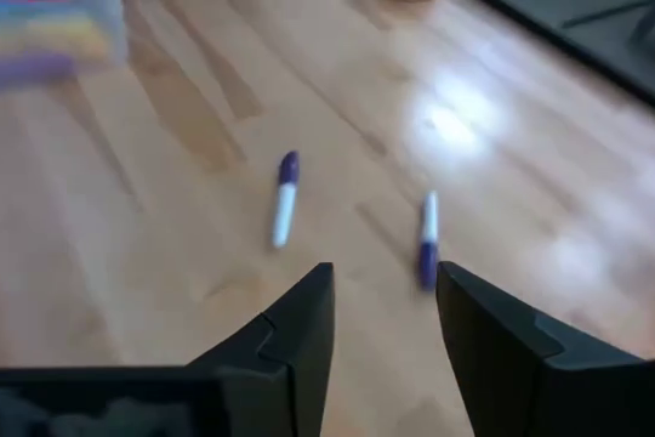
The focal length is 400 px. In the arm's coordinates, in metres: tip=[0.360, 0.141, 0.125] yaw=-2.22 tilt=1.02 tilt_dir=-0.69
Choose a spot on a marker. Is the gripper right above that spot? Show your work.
Marker: pixel (289, 168)
Spot straight below the gripper: (354, 407)
Error right in the picture: about -0.053 m
Error up in the picture: about 0.169 m
Picture right, in the arm's axes = (cos(yaw), sin(yaw)) = (cos(-2.22), sin(-2.22)) = (-0.605, -0.797)
Picture up, in the arm's axes = (-sin(yaw), cos(yaw)) = (0.797, -0.605)
Move = error right * picture right + error up * picture up = -0.053 * (-0.605, -0.797) + 0.169 * (0.797, -0.605) = (0.167, -0.060) m
New position = tip + move = (0.360, 0.141) + (0.167, -0.060) = (0.527, 0.081) m
Length of the move = sqrt(0.167^2 + (-0.060)^2) = 0.177 m
Lined up (within 0.02 m)? 0.177 >= 0.02, so no
